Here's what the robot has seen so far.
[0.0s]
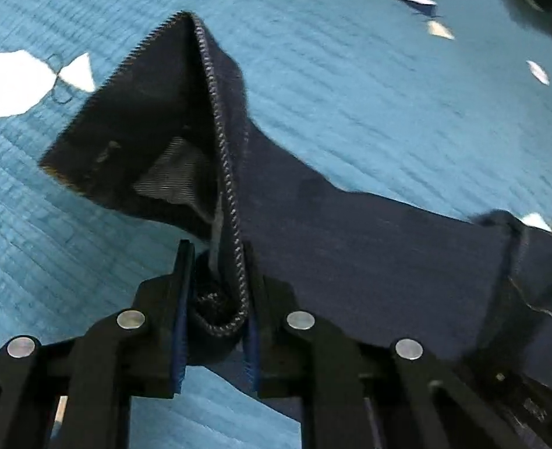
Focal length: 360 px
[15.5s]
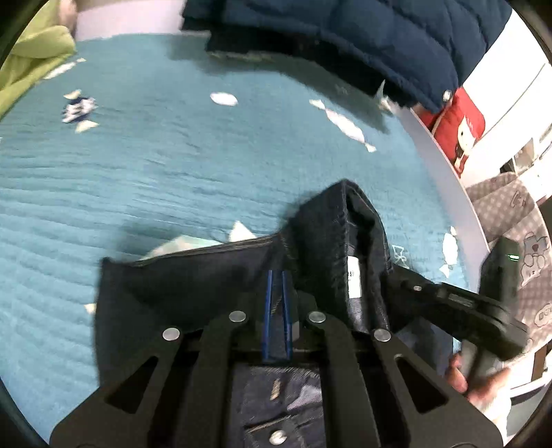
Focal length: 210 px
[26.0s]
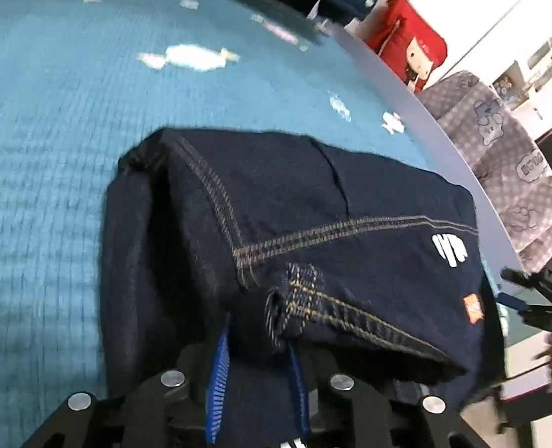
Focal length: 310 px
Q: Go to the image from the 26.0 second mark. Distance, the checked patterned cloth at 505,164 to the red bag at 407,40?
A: 77.7 cm.
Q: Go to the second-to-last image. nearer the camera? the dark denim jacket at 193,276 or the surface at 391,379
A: The surface at 391,379.
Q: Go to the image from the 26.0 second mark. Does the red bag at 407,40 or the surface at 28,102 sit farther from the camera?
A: The red bag at 407,40.
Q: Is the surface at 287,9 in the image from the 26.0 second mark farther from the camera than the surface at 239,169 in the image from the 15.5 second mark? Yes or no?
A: Yes.
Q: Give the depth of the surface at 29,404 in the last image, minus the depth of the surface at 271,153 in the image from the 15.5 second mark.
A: -18.3 cm.
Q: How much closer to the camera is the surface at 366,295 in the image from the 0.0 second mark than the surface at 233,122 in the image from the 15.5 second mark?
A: 4.9 cm.
